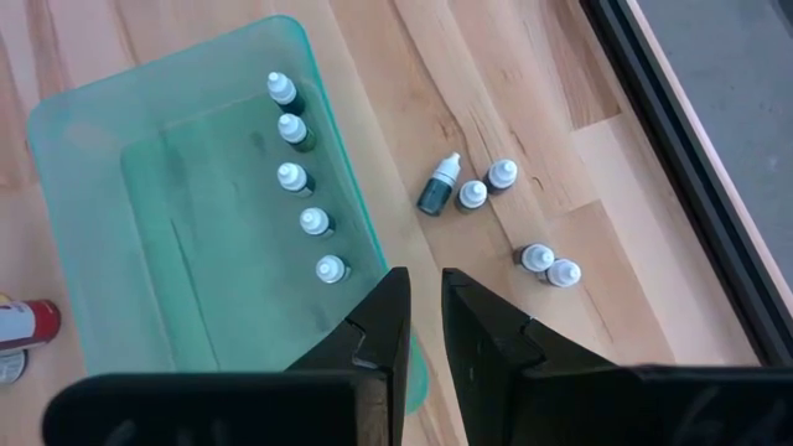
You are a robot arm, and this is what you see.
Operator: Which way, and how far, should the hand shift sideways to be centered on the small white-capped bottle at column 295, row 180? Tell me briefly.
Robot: 7.7 centimetres left, roughly.
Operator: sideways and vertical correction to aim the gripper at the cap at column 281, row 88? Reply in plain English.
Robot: Needs 8.8 centimetres left and 4.3 centimetres up to point at the cap at column 281, row 88.
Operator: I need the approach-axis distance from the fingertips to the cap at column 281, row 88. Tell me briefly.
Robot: Still 19.6 centimetres.
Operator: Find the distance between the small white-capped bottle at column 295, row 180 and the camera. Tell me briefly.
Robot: Maybe 27.1 centimetres.
